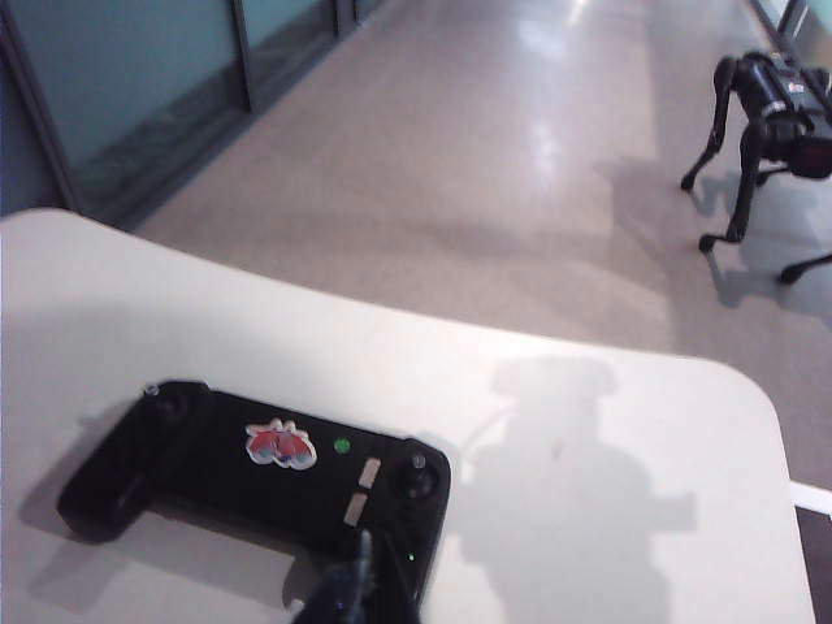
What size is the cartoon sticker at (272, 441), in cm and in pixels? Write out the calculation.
True size ≈ 4.4 cm
Edge pixels: (248, 438), (313, 448)
Apparent size = √((313 - 248)² + (448 - 438)²) = 66 px
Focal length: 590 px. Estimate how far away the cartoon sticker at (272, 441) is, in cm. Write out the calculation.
Distance = focal length · true size / apparent size = 590 · 4.4 / 66 = 39.3 cm
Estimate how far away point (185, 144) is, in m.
1.92
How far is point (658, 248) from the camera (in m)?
1.80
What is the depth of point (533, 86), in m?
2.70
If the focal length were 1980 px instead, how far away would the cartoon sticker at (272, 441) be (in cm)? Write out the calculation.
Distance = focal length · true size / apparent size = 1980 · 4.4 / 66 = 132.0 cm
